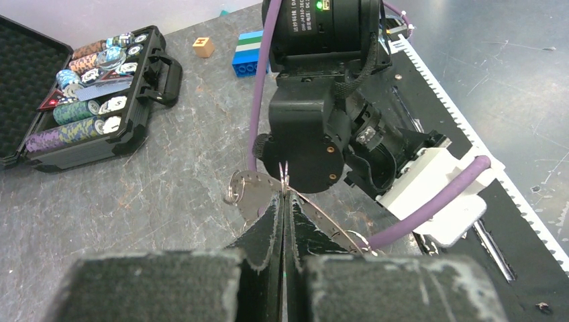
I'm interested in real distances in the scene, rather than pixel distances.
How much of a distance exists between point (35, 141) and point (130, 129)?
0.172 m

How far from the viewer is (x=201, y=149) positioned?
490mm

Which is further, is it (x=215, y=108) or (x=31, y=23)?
(x=31, y=23)

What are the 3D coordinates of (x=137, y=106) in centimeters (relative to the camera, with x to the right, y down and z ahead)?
(-27.1, -9.8, 51.6)

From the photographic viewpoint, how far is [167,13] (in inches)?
28.93

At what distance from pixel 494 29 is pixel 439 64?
0.123 meters

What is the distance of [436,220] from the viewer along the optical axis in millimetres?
187

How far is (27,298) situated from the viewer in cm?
40.7

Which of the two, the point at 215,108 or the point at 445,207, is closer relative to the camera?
the point at 445,207

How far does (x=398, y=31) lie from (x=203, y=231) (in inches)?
19.25

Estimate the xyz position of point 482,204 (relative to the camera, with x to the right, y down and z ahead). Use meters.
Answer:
(0.121, 0.027, 0.181)

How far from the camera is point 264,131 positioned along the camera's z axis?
1.574ft

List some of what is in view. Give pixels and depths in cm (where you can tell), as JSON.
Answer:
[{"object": "wooden cube", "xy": [203, 46], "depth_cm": 61.4}, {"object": "keyring", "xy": [253, 190]}]

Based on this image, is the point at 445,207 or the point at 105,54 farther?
the point at 105,54

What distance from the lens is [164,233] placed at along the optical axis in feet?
1.363

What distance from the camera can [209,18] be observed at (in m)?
0.764

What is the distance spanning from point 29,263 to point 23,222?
0.089 metres

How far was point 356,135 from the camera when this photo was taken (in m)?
0.242
